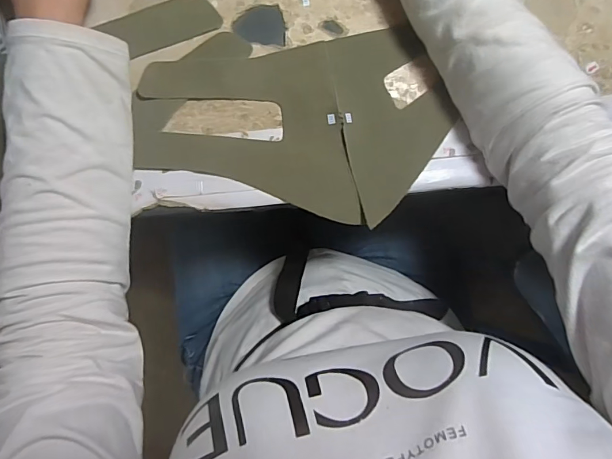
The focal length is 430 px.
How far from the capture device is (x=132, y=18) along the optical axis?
327mm

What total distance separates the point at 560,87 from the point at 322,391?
236 millimetres

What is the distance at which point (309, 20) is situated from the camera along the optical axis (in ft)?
1.082

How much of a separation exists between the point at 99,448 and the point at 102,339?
0.234ft

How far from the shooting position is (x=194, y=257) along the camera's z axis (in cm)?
55.7

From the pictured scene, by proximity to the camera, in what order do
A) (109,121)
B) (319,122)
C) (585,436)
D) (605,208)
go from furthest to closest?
(319,122), (109,121), (605,208), (585,436)

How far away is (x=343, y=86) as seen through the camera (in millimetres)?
325

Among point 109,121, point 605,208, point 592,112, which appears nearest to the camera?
point 605,208

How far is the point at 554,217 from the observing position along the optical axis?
0.856ft

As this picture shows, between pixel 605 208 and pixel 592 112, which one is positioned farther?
pixel 592 112

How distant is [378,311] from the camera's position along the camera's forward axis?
14.78 inches

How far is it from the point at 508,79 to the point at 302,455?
0.253 m

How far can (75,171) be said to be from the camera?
11.28 inches

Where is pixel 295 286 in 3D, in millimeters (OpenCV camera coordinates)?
(-10, 52, 417)

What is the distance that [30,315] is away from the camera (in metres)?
0.285

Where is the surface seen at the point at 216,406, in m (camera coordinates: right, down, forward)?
(-0.049, 0.095, 0.246)

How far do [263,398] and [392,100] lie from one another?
233 mm

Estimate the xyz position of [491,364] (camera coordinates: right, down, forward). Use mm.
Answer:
(96, 68, 233)

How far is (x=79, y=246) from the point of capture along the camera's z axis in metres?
0.293

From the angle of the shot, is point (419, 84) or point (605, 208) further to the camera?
point (419, 84)

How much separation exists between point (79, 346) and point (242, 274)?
0.256 meters

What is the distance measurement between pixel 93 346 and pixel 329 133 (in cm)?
22.5

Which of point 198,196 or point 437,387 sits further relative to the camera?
point 198,196
